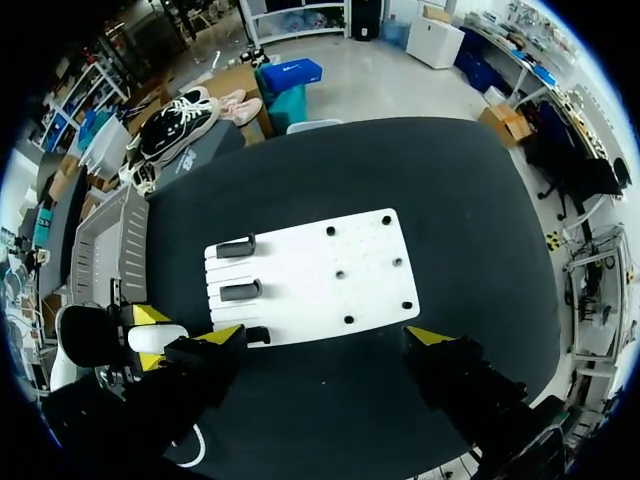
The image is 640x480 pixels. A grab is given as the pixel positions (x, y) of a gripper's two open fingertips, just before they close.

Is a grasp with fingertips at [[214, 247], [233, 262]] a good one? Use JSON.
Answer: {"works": false, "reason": "slips"}

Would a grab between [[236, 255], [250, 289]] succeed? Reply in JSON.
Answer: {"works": false, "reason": "finger_hits_object"}

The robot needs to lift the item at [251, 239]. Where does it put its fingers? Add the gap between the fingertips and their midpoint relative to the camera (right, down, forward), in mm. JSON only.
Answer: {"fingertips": [[240, 237], [243, 264]], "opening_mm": 41, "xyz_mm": [-119, 0, 287]}

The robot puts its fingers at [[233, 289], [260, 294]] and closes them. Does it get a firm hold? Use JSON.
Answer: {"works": false, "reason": "too_narrow"}

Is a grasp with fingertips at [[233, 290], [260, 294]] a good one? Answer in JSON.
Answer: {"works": false, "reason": "too_narrow"}

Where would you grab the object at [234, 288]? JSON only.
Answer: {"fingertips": [[244, 277], [249, 307]]}

